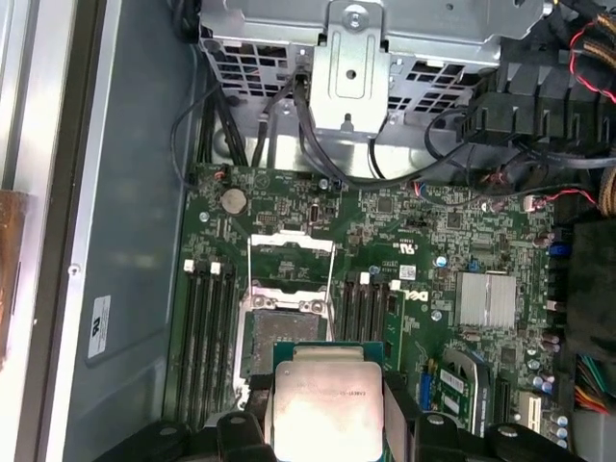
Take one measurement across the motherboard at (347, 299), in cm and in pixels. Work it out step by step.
True span: about 30.1 cm
Edge pixels: (174, 295), (545, 305)
Span in pixels = sqrt((545 - 174)^2 + (305 - 295)^2) = 371 px
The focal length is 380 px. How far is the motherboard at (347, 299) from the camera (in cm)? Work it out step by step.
Depth = focal length * true span / span in pixels = 380 * 30.1 / 371 = 30.8 cm
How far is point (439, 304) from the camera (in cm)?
30.9
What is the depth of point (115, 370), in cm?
21.7
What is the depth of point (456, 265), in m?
0.312
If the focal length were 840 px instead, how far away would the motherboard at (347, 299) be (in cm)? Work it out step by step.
Depth = focal length * true span / span in pixels = 840 * 30.1 / 371 = 68.2 cm
